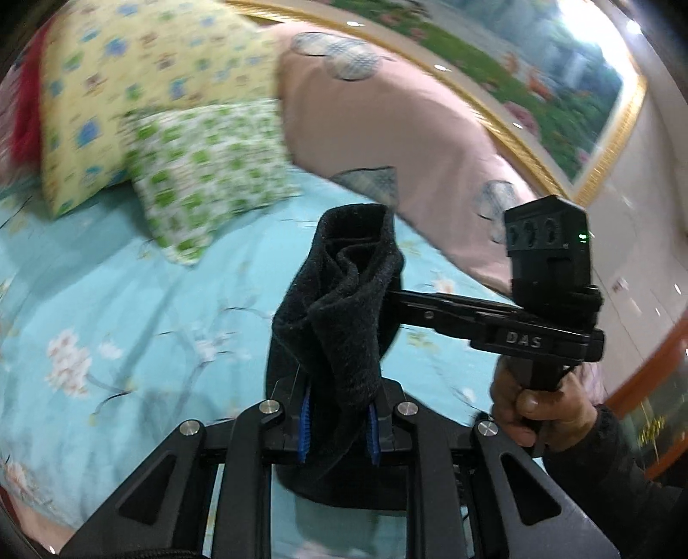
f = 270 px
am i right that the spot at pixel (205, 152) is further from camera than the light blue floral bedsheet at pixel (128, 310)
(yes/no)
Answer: yes
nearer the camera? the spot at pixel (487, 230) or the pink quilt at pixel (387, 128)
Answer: the pink quilt at pixel (387, 128)
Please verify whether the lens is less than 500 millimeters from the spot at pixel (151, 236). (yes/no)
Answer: yes
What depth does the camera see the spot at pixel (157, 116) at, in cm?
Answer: about 24.1 centimeters
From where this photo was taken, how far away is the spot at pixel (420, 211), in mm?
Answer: about 660 millimeters
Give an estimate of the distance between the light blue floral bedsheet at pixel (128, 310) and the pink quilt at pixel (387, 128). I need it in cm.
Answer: about 60.7 centimeters
